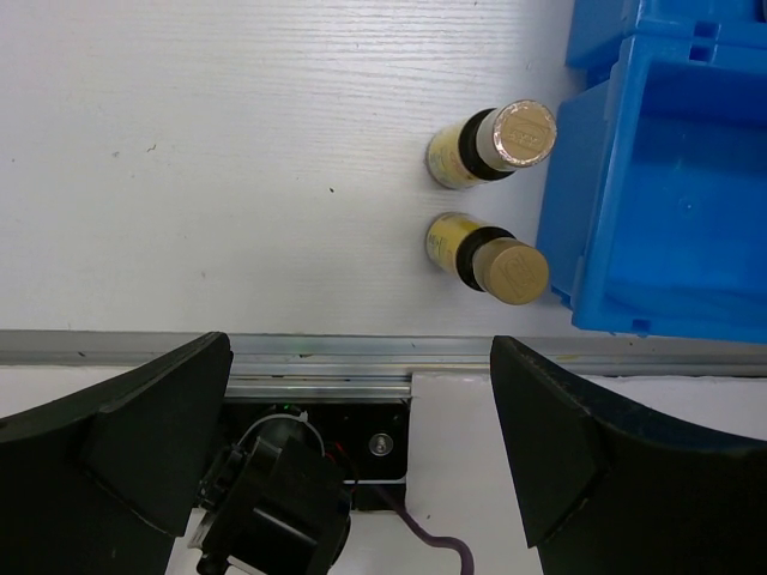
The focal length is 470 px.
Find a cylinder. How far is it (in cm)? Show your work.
Location: (475, 250)
Edge pixels: (472, 288), (501, 229)
Apparent size = sqrt((501 - 472)^2 + (288 - 229)^2) = 66 px
Physical size ≈ 3.4 cm
Distance from the camera = focal length * physical size / apparent size = 470 * 3.4 / 66 = 24.2 cm
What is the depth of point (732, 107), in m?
0.296
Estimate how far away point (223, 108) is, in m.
0.332
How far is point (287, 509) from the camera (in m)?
0.253
